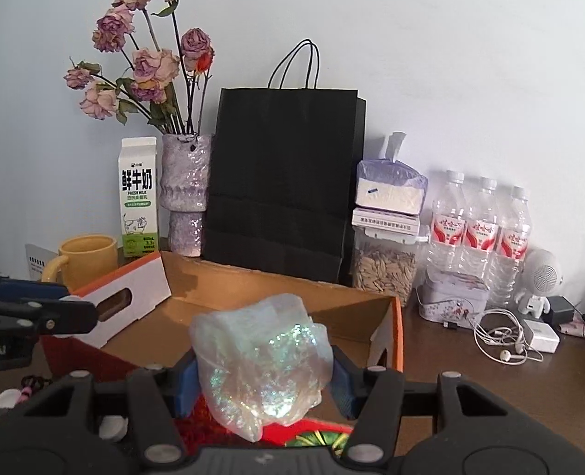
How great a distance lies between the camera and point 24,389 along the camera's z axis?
220 millimetres

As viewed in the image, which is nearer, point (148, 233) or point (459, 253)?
point (459, 253)

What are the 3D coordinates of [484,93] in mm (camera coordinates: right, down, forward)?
(346, -265, 509)

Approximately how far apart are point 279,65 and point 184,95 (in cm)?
19.9

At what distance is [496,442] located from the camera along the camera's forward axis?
0.050 m

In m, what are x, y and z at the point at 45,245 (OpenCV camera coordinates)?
(-0.903, 0.006, 1.028)

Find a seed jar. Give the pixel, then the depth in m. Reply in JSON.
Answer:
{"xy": [383, 271], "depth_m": 0.522}

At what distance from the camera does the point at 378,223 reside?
1.561 feet

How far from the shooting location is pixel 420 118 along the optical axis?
56.2cm

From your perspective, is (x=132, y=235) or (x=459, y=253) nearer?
(x=459, y=253)

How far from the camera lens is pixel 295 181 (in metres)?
0.553

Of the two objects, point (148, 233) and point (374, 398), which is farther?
point (148, 233)

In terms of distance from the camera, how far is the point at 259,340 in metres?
0.114

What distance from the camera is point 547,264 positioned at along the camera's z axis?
472 millimetres

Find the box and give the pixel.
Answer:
(288, 294)

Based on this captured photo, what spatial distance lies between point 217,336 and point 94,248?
0.480 m

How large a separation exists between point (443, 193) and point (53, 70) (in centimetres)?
118.3

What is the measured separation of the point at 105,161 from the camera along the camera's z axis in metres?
0.832

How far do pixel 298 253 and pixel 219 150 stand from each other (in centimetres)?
22.8
